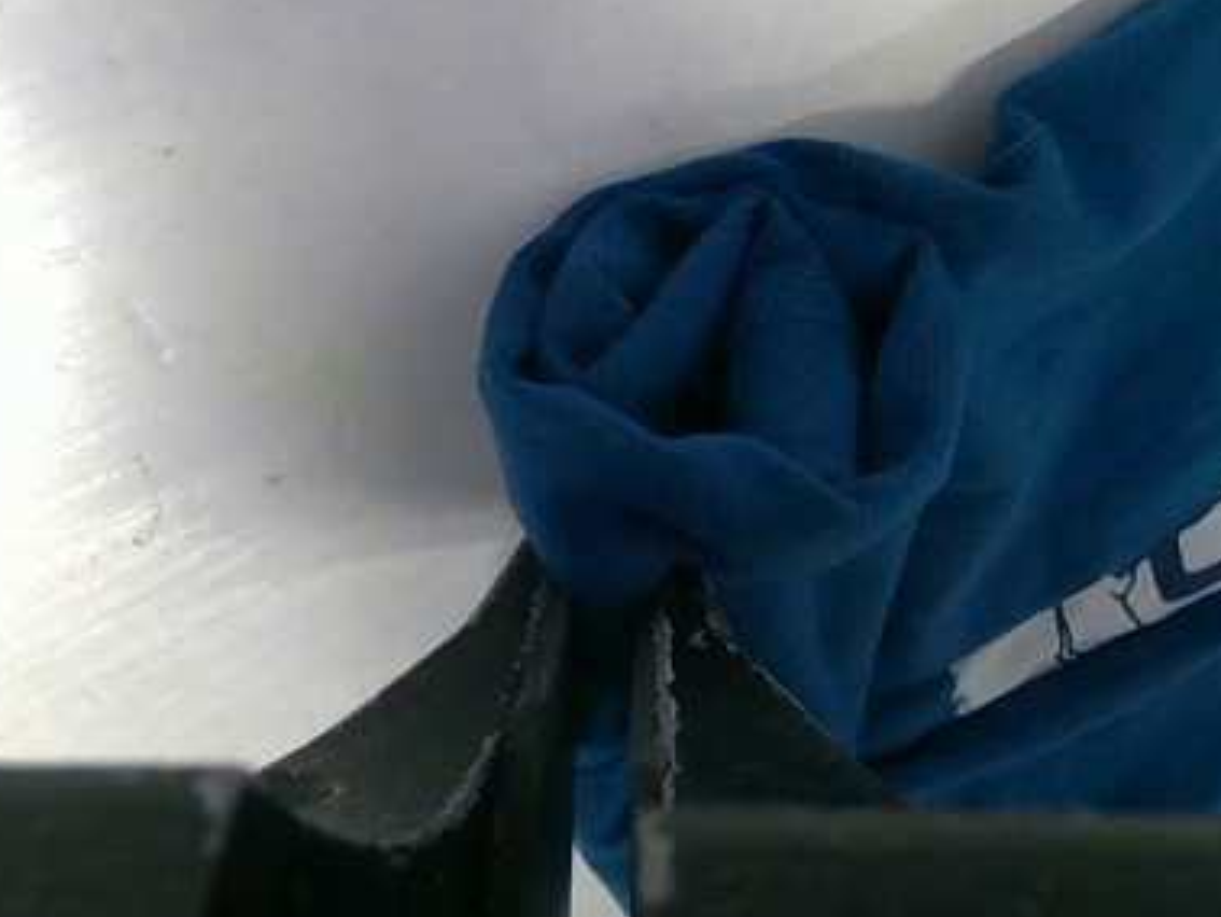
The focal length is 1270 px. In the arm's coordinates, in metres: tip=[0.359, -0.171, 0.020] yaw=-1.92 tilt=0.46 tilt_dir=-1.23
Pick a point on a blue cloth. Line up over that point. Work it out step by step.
Blue cloth: at (915, 401)
Spot straight below the gripper: (592, 504)
Error right in the image ≈ 0.030 m
Error up in the image ≈ 0.022 m
Image right, in the arm's axes = (cos(yaw), sin(yaw)) = (cos(-1.92), sin(-1.92)) = (-0.342, -0.940)
Image up, in the arm's axes = (-sin(yaw), cos(yaw)) = (0.940, -0.342)
Move = error right · image right + error up · image up = 0.030 · (-0.342, -0.940) + 0.022 · (0.940, -0.342) = (0.010, -0.036) m
Target = tip + move = (0.359, -0.171) + (0.010, -0.036) = (0.369, -0.207) m
Length of the move = √(0.010² + (-0.036)²) = 0.037 m
Lined up before moving (within 0.02 m)? 0.037 ≥ 0.02, so no
